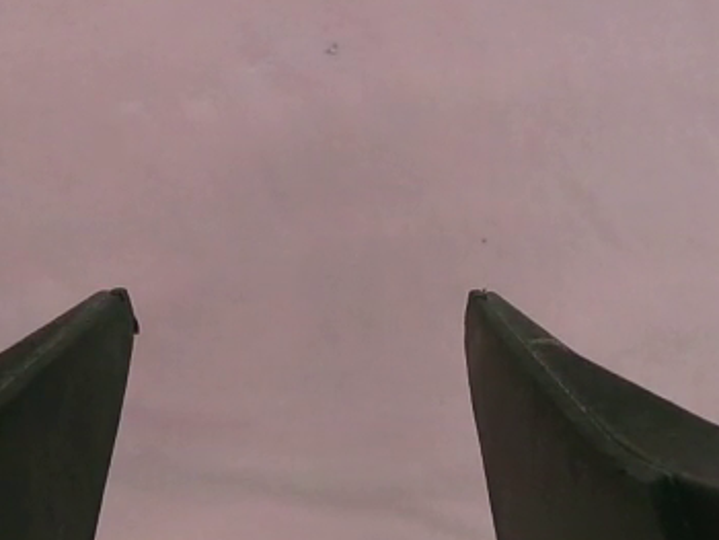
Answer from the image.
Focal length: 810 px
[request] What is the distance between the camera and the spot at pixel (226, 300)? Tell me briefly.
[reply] Depth: 27.6 cm.
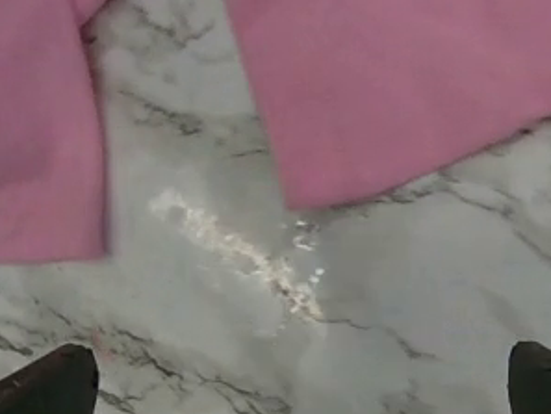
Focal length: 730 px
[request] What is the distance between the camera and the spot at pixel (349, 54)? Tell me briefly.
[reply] Depth: 21.6 cm.
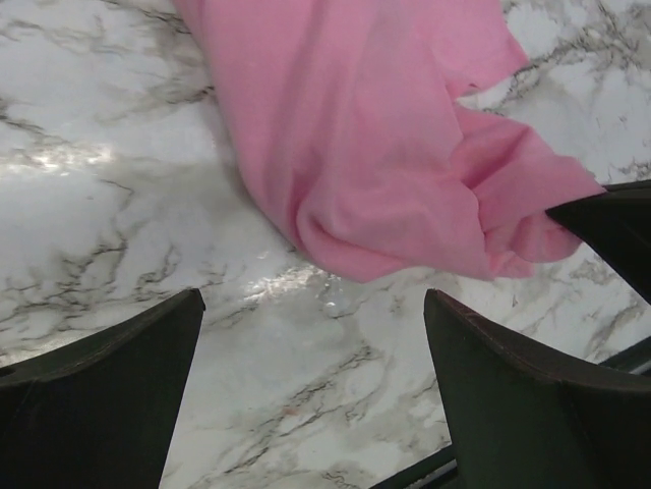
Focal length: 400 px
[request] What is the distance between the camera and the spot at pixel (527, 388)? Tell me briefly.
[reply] Depth: 7.3 cm.
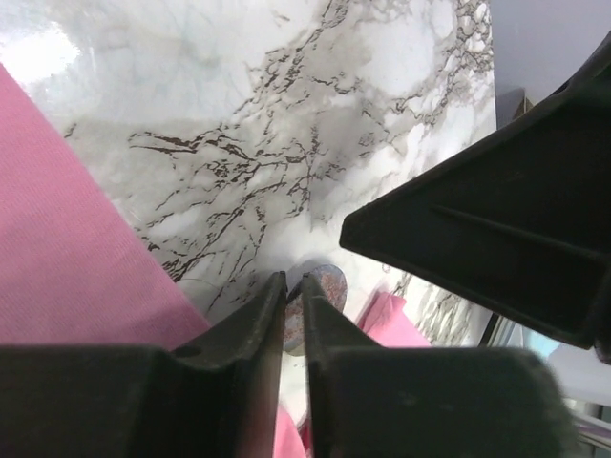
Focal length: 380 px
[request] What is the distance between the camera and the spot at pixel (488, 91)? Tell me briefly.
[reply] Depth: 30.6 cm.
